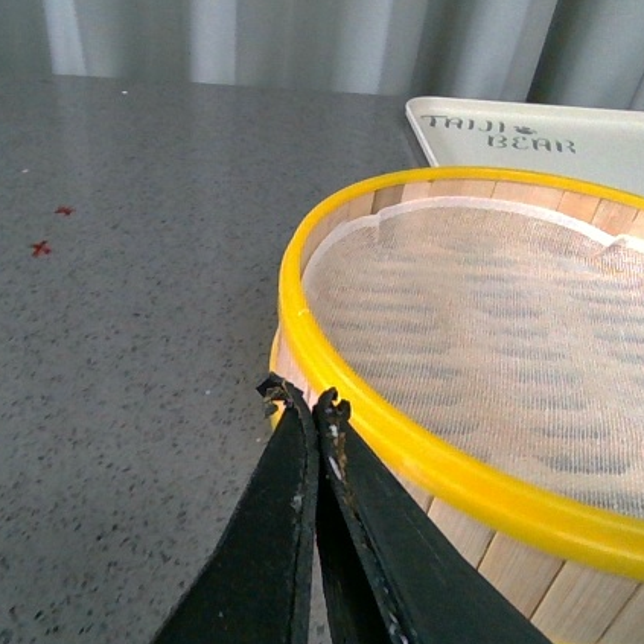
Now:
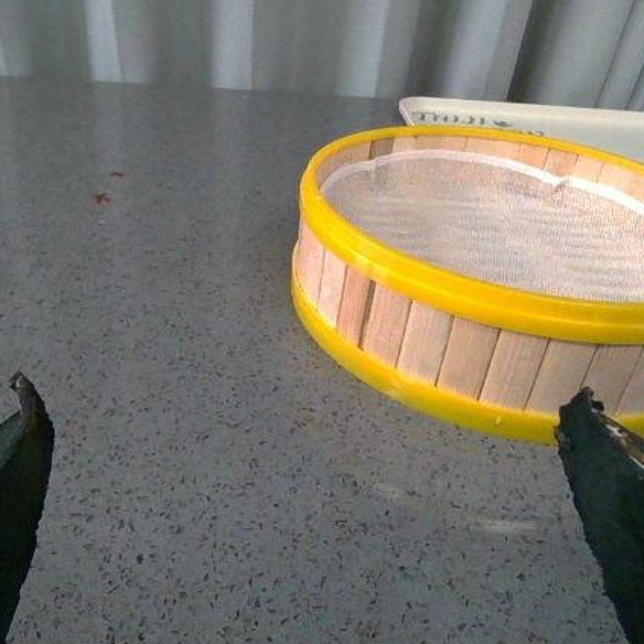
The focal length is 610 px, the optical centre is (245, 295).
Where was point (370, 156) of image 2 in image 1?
[373, 209]
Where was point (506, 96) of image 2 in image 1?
[528, 91]
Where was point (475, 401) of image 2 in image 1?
hidden
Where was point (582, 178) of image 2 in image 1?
[642, 239]
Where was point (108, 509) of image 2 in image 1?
out of view
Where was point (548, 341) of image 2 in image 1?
[640, 584]
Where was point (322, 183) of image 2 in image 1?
[310, 257]
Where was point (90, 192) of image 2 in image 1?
[28, 240]
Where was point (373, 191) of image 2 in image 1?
[376, 252]
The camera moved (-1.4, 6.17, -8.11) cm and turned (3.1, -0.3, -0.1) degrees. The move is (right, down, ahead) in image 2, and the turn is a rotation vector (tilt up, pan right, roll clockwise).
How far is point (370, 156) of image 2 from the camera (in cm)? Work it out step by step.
Match in image 1: (373, 209)
Lens distortion: small
Without the rotation = (373, 209) rotated by (-3.1, 0.3, 0.1) degrees = (376, 243)
Disparity in y = 243 - 156 = 87 px
Pixels from centre = 243 - 295 = -52 px
Depth = (focal length · move down - pixels from centre · move ahead) / disparity = (610 · 6.17 - (-52) · (-8.11)) / 87 = (3763.7 - 421.72) / 87 = 3341.98 / 87 = 38.4 cm
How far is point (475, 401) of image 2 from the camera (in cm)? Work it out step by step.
Match in image 1: hidden, so can't triangulate
Estimated depth ≈ 24.7 cm
